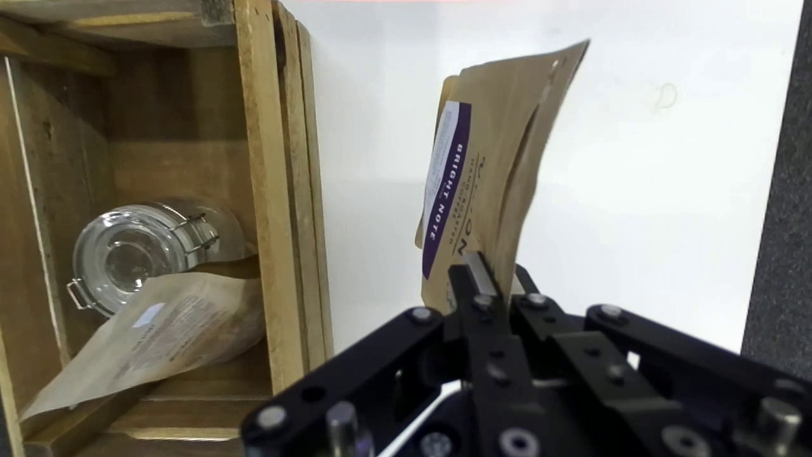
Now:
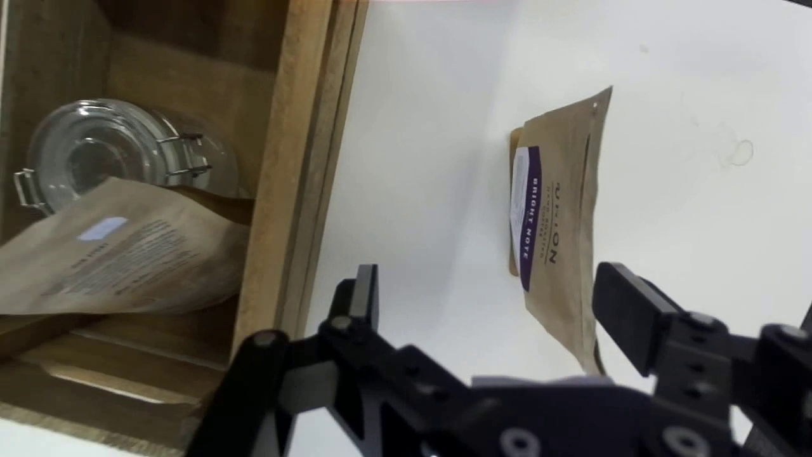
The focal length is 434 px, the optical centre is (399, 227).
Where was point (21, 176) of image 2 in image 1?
[72, 286]
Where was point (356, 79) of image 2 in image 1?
[320, 127]
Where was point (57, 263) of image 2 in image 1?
[121, 349]
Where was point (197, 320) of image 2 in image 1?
[241, 364]
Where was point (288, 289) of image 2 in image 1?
[307, 320]
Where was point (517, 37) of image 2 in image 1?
[445, 55]
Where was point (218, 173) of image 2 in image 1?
[225, 238]
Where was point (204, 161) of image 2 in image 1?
[212, 233]
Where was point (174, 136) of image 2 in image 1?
[182, 221]
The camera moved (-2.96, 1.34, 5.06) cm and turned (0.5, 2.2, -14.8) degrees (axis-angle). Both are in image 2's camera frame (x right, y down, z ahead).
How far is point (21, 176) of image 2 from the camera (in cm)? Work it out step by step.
In image 1: (72, 286)
Lens distortion: small
With the camera's turn undone = (72, 286) rotated by (-0.5, -2.2, 14.8) degrees = (40, 201)
Parallax in y = 201 - 176 = 25 px
Pixels from centre = 201 - 227 = -26 px
Depth = (focal length × move down - pixels from centre × move ahead) / parallax = (434 × 1.34 - (-26) × 5.06) / 25 = (581.56 - (-131.56)) / 25 = 713.12 / 25 = 28.5 cm
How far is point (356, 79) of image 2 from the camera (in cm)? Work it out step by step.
In image 1: (320, 127)
Lens distortion: small
With the camera's turn undone = (320, 127) rotated by (-0.5, -2.2, 14.8) degrees = (331, 111)
Parallax in y = 111 - 79 = 32 px
Pixels from centre = 111 - 227 = -116 px
Depth = (focal length × move down - pixels from centre × move ahead) / parallax = (434 × 1.34 - (-116) × 5.06) / 32 = (581.56 - (-586.96)) / 32 = 1168.52 / 32 = 36.5 cm
